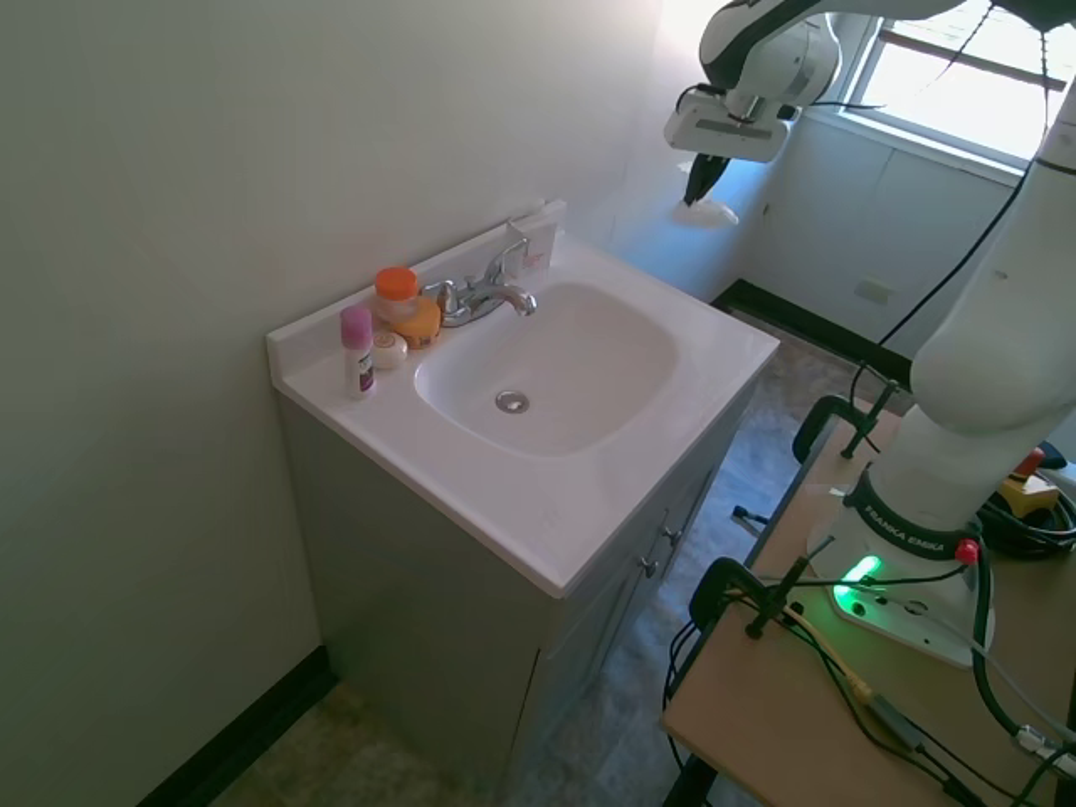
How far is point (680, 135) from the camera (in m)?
1.00
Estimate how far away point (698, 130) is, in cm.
99.9
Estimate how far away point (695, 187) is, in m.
1.09
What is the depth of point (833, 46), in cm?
83.6
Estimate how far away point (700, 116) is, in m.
0.98
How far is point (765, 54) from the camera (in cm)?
81.8
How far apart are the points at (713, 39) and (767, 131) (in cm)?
24.9
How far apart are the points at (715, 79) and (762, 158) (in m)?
0.26
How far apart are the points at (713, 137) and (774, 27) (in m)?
0.26
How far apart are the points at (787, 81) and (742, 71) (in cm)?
6.4
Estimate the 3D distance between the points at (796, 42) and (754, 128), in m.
0.20
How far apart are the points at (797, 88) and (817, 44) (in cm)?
5.2
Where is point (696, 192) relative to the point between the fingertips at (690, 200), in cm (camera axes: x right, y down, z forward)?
0.5, -0.6, -2.6
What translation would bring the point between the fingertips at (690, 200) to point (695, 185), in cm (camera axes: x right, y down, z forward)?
0.0, -1.4, -3.6
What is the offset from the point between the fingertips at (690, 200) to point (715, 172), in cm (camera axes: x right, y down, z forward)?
3.0, -3.1, -4.9
